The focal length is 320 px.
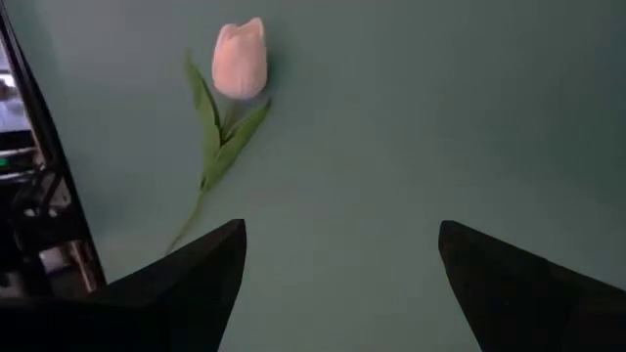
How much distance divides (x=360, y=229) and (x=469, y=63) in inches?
4.41

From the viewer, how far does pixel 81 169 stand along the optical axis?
479mm

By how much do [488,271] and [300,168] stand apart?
15.2cm

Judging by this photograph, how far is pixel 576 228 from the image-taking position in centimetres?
13.7

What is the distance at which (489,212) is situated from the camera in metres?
0.15

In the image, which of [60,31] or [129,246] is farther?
[129,246]

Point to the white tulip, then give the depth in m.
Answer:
(240,59), 0.180 m

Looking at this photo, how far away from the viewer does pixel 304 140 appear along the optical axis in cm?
21.0

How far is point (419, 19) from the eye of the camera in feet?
0.49

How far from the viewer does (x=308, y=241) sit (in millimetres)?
232

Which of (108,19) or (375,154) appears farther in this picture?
(108,19)

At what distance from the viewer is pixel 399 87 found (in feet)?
0.54

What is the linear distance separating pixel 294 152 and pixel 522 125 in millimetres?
132

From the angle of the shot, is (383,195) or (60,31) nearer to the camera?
(383,195)

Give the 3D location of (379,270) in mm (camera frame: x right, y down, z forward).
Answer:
(40, 60, 203)

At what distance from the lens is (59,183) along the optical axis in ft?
1.55

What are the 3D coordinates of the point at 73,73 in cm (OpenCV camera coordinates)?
(-30.9, -13.1, 40.0)

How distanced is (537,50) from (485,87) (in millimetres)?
23
